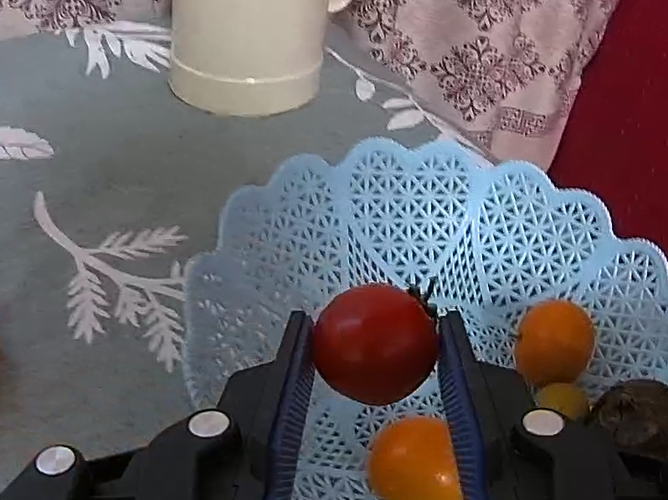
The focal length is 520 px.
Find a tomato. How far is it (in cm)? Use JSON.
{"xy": [374, 343], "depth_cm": 10.9}
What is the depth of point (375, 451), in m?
0.16
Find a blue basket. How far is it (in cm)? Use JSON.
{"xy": [644, 270], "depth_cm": 22.5}
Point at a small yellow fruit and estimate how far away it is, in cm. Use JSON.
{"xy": [560, 397], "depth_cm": 18.6}
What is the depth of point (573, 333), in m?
0.20
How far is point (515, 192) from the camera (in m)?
0.27
